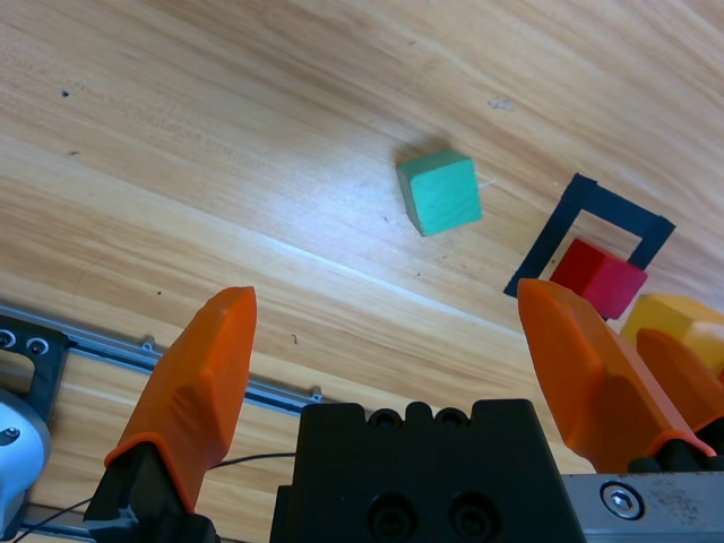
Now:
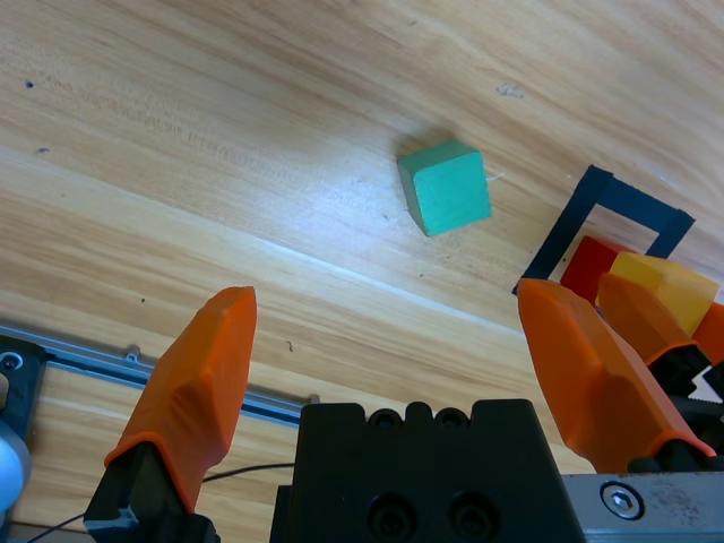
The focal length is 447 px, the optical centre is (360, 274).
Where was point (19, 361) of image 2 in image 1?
[45, 347]
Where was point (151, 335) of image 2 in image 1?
[165, 326]
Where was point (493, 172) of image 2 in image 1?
[486, 179]
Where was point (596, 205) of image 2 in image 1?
[582, 210]
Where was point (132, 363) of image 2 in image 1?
[147, 352]
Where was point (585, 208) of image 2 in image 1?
[571, 213]
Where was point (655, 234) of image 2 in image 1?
[638, 239]
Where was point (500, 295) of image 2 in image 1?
[493, 294]
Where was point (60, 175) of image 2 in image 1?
[88, 176]
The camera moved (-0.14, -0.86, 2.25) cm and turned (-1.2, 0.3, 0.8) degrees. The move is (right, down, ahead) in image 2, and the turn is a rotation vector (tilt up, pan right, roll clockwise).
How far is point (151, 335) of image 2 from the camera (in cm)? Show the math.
Same point in image 1: (165, 326)
Lens distortion: small
Without the rotation = (165, 326) rotated by (1.2, -0.3, -0.8) degrees = (163, 319)
Shift in y = 319 - 335 = -16 px
Pixels from centre = 319 - 274 = 45 px
Depth = (focal length * move down - pixels from centre * move ahead) / shift = (447 * (-0.86) - 45 * 2.25) / (-16) = (-384.42 - 101.25) / (-16) = -485.67 / (-16) = 30.4 cm
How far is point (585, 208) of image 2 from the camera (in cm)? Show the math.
Same point in image 1: (571, 213)
Lens distortion: small
Without the rotation = (571, 213) rotated by (1.2, -0.3, -0.8) degrees = (568, 201)
Shift in x = 568 - 585 = -17 px
Pixels from centre = 568 - 360 = 208 px
Depth = (focal length * move right - pixels from centre * move ahead) / shift = (447 * (-0.14) - 208 * 2.25) / (-17) = (-62.58 - 468) / (-17) = -530.58 / (-17) = 31.2 cm
